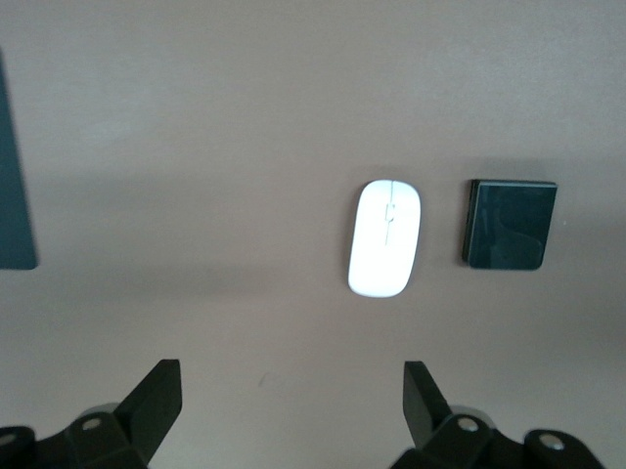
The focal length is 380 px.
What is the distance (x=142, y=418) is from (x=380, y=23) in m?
0.326

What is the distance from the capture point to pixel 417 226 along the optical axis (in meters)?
0.339

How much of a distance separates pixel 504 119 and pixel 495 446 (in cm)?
30.8

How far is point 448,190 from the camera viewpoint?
0.352 meters

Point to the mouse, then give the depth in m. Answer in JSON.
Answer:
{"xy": [385, 237], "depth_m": 0.341}

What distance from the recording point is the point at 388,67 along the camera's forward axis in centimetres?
32.3

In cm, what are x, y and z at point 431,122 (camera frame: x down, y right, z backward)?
(-10.3, 10.3, -33.5)

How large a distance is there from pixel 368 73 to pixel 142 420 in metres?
0.304

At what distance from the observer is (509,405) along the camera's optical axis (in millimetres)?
414

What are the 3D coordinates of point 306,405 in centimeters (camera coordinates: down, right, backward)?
(18.4, -1.0, -41.6)

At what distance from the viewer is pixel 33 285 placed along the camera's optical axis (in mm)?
379

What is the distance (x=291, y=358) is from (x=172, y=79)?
0.292 m

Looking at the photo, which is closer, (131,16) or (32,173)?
(131,16)

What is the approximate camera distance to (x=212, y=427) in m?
0.425

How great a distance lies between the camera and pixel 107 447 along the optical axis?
9.4 cm

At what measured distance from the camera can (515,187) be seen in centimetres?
33.6

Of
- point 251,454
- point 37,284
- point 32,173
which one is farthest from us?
point 251,454

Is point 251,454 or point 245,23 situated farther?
point 251,454
